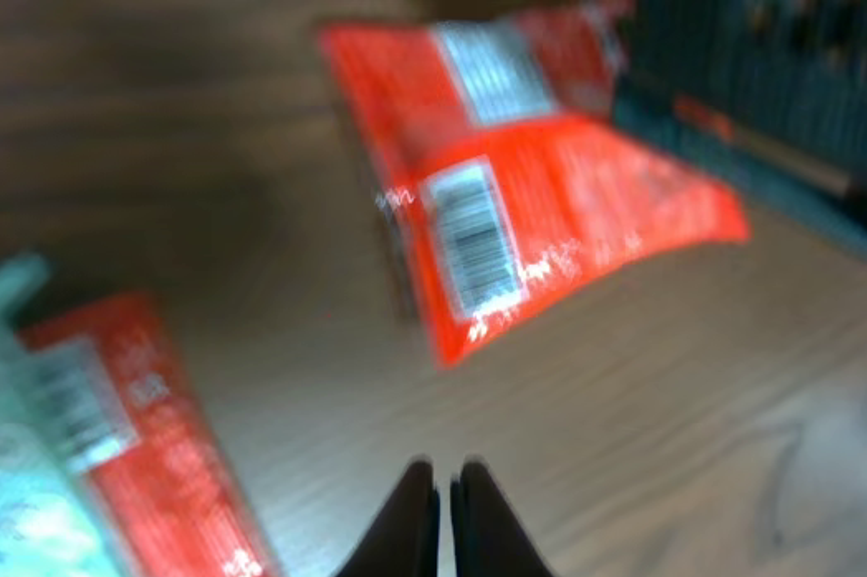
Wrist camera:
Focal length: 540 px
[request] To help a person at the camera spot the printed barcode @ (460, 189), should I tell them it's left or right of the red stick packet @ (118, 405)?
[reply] right
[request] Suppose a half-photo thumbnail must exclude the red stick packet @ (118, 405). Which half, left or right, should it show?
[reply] right
